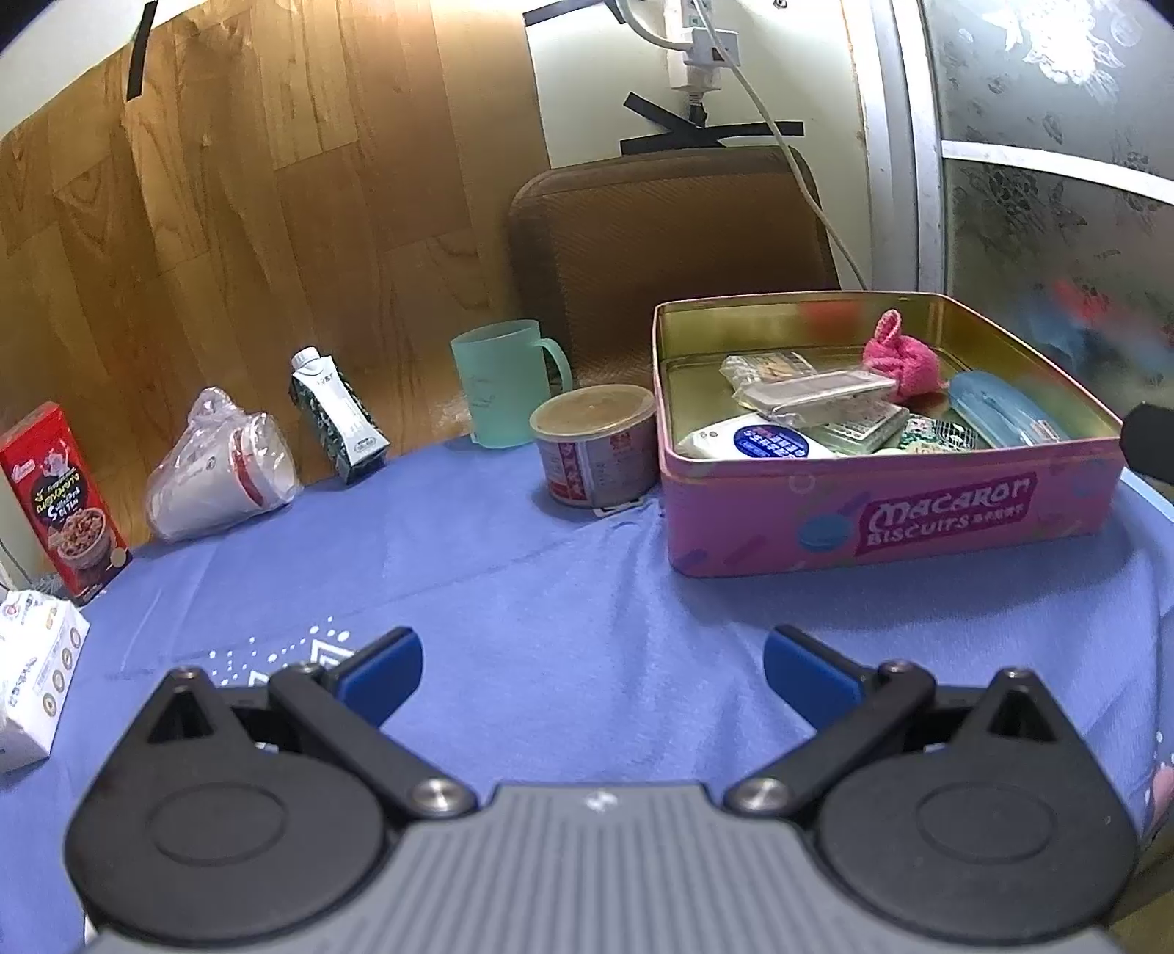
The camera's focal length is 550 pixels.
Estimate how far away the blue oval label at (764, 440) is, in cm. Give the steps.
Physical size ≈ 5.0 cm
Edge pixels: (733, 440), (808, 441)
Size in pixels = sqrt((808 - 733)^2 + (441 - 440)^2) = 75 px
Depth = focal length * physical size / size in pixels = 550 * 5.0 / 75 = 36.7 cm
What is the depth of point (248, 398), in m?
0.470
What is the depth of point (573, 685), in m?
0.231
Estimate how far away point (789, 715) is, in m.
0.198
